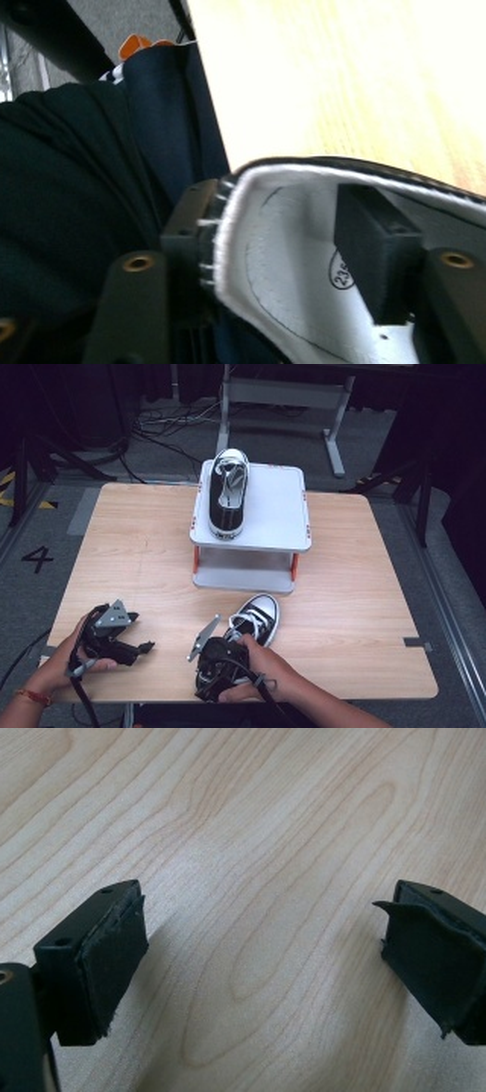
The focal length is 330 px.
Measured from the camera, the spot at (x=142, y=27) is 34 inches away.
From where the picture was taken, the spot at (x=469, y=284) is about 2 inches away.
The camera sees the spot at (x=63, y=127) at a depth of 9 inches.
In the comparison between the spot at (x=98, y=137) and the spot at (x=444, y=168), the closer to the camera is the spot at (x=444, y=168).
The direct distance between the spot at (x=63, y=127) and the spot at (x=286, y=147) works out to 7 inches.
Measured point to point, the spot at (x=384, y=37) and the spot at (x=98, y=137) are 7 inches apart.
The spot at (x=384, y=37) lies at roughly 5 inches from the camera.
The distance between the lens and the spot at (x=286, y=147) is 5 inches.
